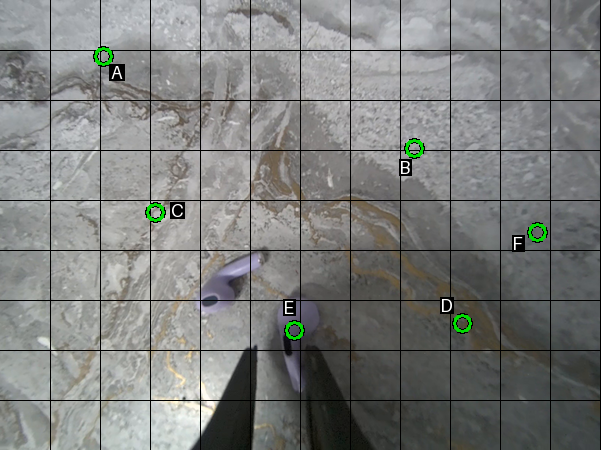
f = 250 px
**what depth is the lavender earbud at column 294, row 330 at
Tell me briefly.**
I'd estimate 10.4 cm.

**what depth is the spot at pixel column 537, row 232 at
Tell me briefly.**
Close to 10.4 cm.

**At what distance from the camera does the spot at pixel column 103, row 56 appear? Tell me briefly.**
Approximately 13.8 cm.

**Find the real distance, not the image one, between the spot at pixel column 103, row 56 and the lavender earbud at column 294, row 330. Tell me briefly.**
I'd say 17.9 cm.

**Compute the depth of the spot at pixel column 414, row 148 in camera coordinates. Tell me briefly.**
Approximately 11.3 cm.

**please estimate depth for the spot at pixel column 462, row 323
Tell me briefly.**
10.3 cm from the camera.

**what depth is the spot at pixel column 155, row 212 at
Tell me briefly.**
Somewhere near 12.2 cm.

